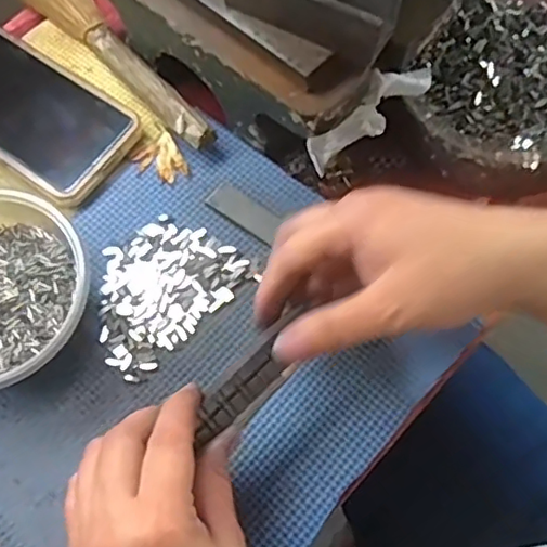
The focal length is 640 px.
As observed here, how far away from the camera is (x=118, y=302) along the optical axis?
1.226 ft

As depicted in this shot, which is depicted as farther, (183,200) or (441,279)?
(183,200)

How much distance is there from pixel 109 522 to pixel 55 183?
8.94 inches

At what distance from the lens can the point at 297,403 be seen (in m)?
0.353

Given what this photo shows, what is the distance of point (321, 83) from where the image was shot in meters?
0.361

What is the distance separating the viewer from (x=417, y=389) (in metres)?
0.358

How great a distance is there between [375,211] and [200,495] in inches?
5.82

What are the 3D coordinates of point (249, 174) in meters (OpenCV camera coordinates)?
(-0.016, -0.062, 0.418)

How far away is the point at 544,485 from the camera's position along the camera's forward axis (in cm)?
45.1

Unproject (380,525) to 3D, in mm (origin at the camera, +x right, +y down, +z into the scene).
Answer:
(91, 216, 540)

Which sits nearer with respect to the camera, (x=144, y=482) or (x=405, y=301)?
(x=144, y=482)

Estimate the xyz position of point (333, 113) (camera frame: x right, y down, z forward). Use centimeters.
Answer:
(3.2, -8.6, 35.9)

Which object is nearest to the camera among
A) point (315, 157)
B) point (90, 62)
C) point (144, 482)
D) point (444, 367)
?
point (144, 482)

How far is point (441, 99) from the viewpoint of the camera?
0.411 meters

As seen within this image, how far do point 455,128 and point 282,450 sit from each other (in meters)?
0.219

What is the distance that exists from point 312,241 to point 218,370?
10.3 centimetres

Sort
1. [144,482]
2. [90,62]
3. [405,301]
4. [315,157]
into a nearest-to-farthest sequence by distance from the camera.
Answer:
[144,482] → [405,301] → [315,157] → [90,62]

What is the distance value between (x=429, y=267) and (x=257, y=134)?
175mm

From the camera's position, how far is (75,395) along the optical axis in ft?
1.164

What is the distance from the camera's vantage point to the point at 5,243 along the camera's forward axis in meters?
0.371

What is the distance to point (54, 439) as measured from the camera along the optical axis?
0.345 m

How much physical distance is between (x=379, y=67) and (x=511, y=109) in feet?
0.278

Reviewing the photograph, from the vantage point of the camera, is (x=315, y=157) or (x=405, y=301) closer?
(x=405, y=301)
